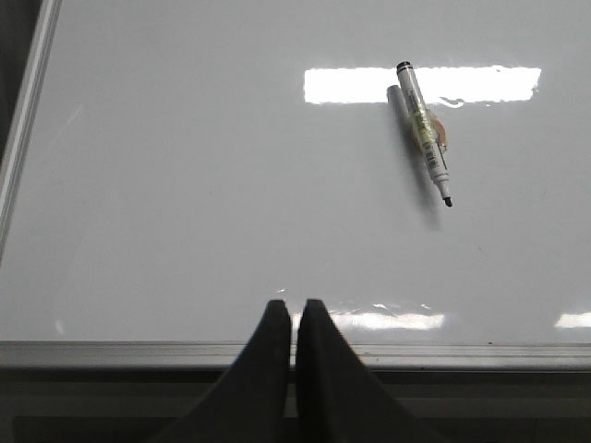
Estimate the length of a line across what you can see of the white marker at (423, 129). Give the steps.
Actual span ≈ 13.5 cm
Edges: (399, 64), (452, 205)
Apparent span = √((452 − 399)² + (205 − 64)²) = 151 px
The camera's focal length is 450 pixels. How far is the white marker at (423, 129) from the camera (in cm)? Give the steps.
Distance = focal length × actual span / apparent span = 450 × 13.5 / 151 = 40.2 cm
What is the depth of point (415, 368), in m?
0.344
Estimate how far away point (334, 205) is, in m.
0.383
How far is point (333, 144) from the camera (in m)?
0.403
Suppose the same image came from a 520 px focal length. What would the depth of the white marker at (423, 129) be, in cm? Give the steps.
Distance = focal length × actual span / apparent span = 520 × 13.5 / 151 = 46.5 cm
